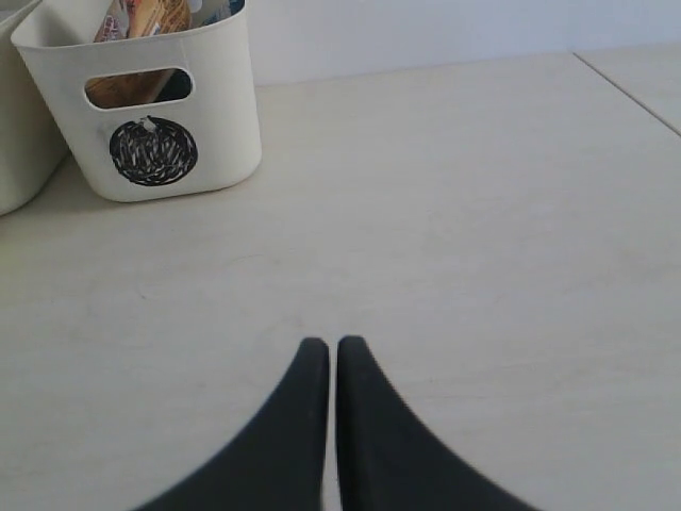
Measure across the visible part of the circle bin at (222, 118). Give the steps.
Real size ≈ 15.8 cm
Opposite edges: (47, 106), (252, 82)
Size in the image = sqrt((252 - 47)^2 + (106 - 82)^2) = 206 px
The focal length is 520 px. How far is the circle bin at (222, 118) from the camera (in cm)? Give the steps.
Depth = focal length * real size / size in the image = 520 * 15.8 / 206 = 39.9 cm
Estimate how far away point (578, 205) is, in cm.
42.3
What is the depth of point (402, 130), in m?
0.54
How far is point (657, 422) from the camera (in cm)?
27.5
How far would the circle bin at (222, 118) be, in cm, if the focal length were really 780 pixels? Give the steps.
Depth = focal length * real size / size in the image = 780 * 15.8 / 206 = 59.8 cm
